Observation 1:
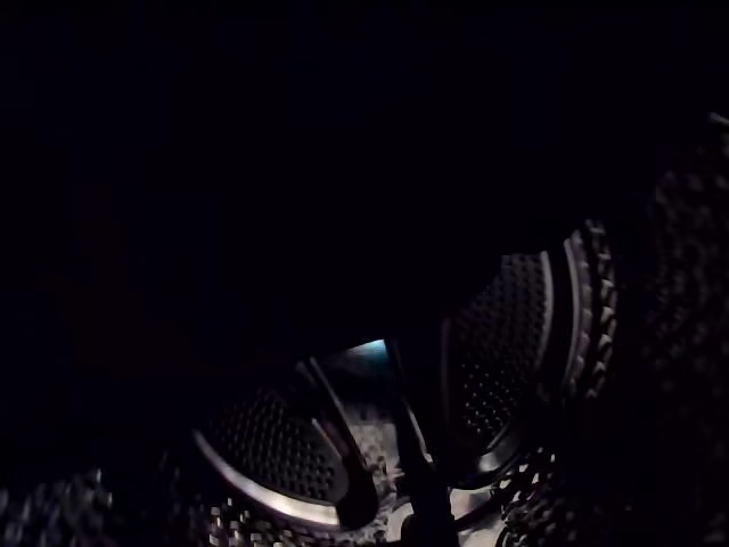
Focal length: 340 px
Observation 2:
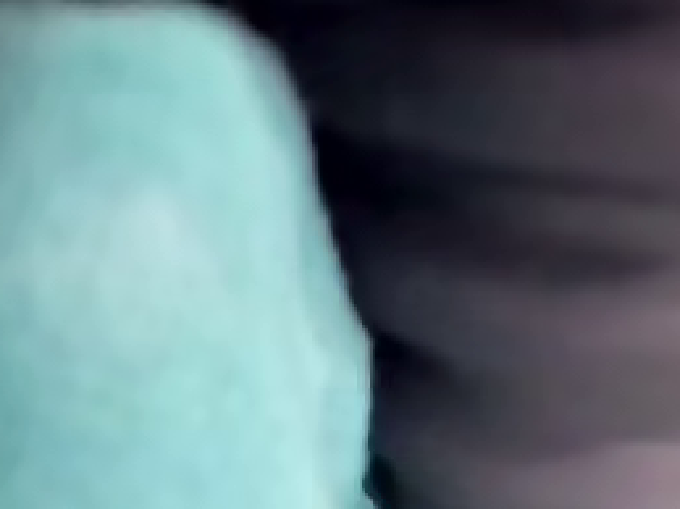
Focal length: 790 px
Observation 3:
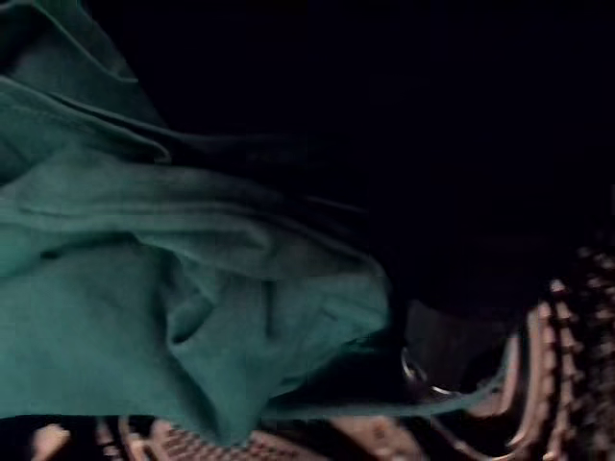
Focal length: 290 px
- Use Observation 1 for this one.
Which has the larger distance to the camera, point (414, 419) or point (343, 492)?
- Point (343, 492).
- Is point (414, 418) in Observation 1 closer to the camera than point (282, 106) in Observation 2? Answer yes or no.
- No.
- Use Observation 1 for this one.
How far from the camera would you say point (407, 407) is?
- 10 cm.
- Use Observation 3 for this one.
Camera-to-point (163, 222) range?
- 7 cm.
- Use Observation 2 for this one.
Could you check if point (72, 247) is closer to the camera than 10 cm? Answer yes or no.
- Yes.
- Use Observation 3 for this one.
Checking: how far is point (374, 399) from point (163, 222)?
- 7 cm.
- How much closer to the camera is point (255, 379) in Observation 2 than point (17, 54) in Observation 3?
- 2 cm.
